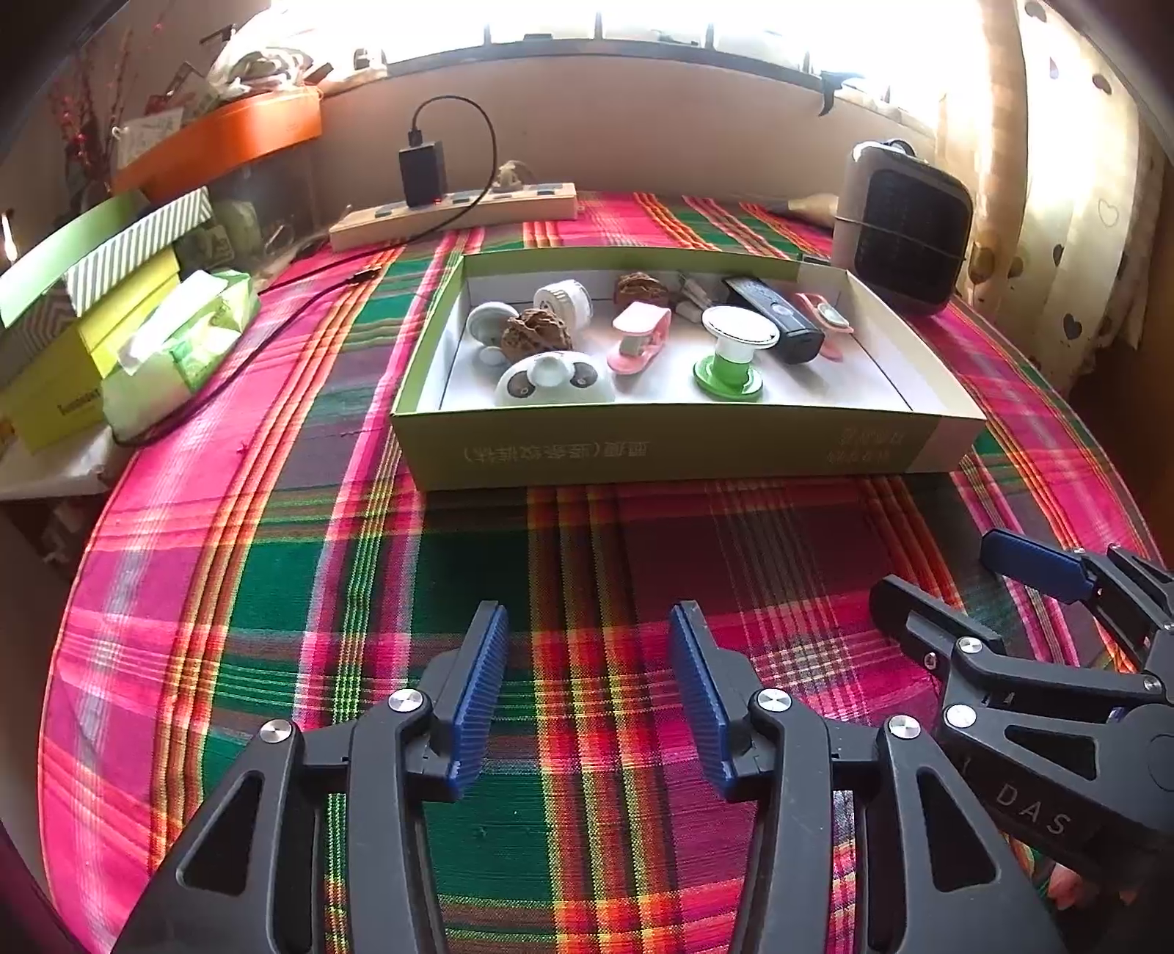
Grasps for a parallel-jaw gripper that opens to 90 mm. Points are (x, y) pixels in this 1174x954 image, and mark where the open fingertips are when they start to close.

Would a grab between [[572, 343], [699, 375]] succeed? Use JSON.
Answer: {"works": false, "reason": "blocked"}

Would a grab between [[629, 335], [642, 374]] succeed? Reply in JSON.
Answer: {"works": false, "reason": "too_narrow"}

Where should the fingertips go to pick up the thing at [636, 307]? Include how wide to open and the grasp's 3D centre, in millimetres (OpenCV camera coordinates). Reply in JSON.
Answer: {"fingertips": [[597, 383], [677, 330]], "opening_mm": 65, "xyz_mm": [26, -68, 204]}

